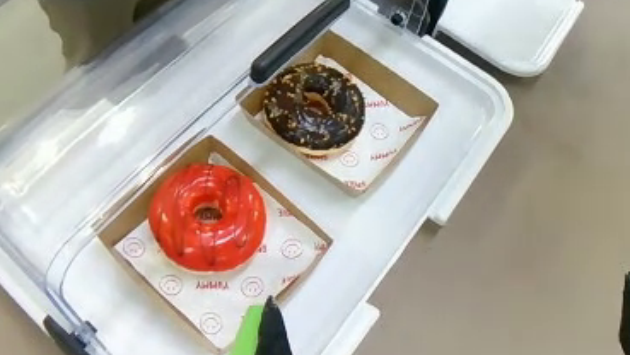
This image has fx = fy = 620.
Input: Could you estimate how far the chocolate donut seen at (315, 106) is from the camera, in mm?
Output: 591 mm
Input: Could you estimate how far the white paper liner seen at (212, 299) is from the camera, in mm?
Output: 458 mm
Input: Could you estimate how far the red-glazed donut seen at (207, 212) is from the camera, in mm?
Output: 500 mm
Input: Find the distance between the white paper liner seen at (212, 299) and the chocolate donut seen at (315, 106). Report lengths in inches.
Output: 8.4 in
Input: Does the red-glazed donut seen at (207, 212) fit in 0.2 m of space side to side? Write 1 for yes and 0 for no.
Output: 1
